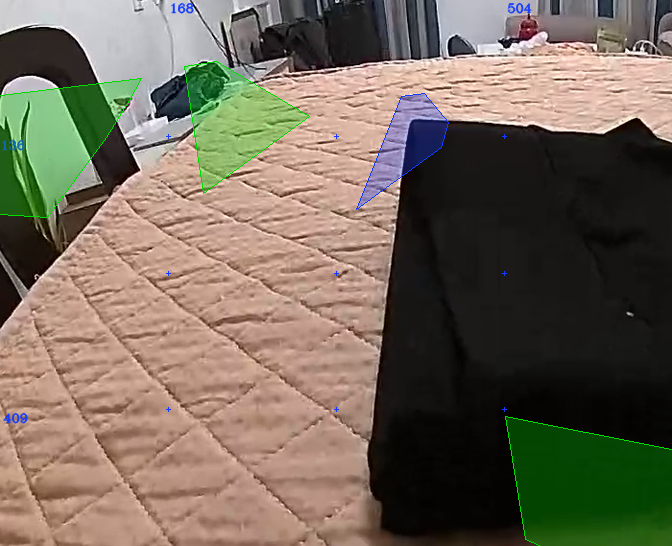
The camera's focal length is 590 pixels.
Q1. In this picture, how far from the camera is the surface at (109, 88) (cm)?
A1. 206.4

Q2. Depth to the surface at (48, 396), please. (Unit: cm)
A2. 21.4

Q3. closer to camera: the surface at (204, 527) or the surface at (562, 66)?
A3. surface at (204, 527)

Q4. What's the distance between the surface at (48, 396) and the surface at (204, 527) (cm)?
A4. 11.0

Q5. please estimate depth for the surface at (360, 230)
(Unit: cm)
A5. 27.0

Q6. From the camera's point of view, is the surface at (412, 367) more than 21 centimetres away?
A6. nope

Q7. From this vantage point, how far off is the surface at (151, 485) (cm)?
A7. 16.1

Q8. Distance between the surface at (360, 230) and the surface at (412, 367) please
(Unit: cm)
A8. 14.1

